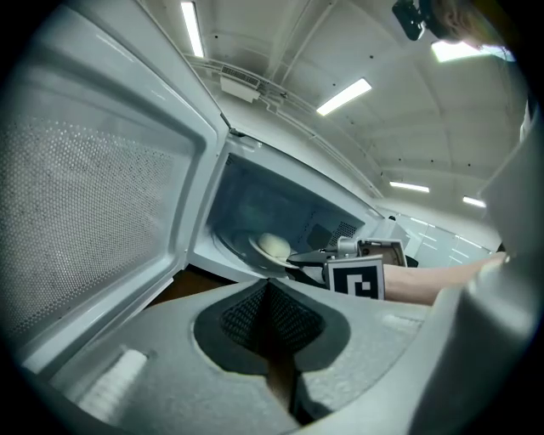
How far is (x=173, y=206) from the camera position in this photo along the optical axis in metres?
0.131

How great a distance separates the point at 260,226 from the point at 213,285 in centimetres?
29.4

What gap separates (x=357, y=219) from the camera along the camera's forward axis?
0.227 metres

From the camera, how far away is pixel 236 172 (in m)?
0.376

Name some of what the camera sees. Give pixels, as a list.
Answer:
- dish (270, 252)

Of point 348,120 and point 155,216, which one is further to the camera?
point 348,120

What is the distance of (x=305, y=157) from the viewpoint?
3359mm

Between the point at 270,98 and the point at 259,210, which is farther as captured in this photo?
the point at 270,98

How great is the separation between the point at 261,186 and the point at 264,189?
0.017 metres

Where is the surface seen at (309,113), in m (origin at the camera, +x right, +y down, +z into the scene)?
(1.029, -2.656, 2.723)

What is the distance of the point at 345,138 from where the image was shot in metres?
3.009

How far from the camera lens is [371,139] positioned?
9.482ft

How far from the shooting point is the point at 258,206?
468 millimetres

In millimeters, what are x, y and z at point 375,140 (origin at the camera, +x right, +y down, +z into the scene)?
(3081, -2212, 2813)

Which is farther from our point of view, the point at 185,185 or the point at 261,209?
the point at 261,209

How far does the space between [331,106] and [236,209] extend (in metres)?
2.711

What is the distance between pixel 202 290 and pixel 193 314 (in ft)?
0.583

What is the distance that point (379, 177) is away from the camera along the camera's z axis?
3446 millimetres
